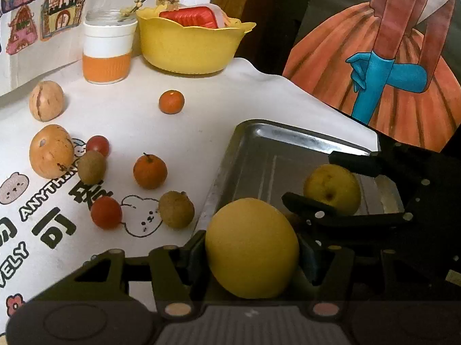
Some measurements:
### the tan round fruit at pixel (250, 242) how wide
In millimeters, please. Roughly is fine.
46mm wide.

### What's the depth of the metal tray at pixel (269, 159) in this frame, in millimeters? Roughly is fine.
Estimated at 278mm.

